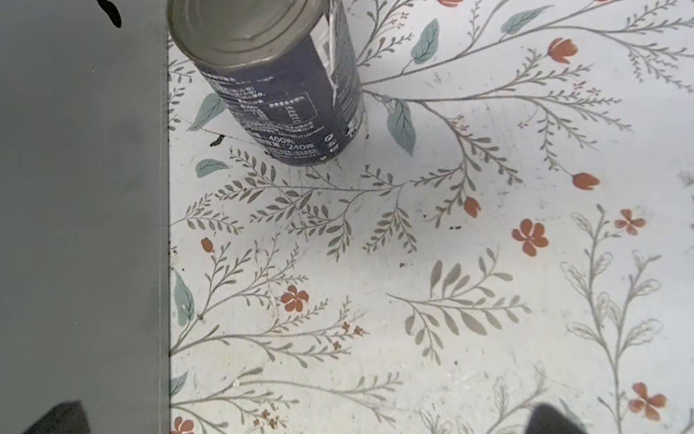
[INFO] the spot at (178, 143) camera distance: 29.0cm.
[INFO] distance from the spot at (154, 295) to the spot at (69, 16): 14.6cm.
[INFO] the spot at (69, 16)/the spot at (154, 295) closer to camera: The spot at (69, 16).
[INFO] the spot at (575, 89) z distance from camera: 25.5cm.
[INFO] estimated depth of the spot at (674, 399): 21.5cm.
[INFO] the spot at (636, 50) range from camera: 25.5cm.
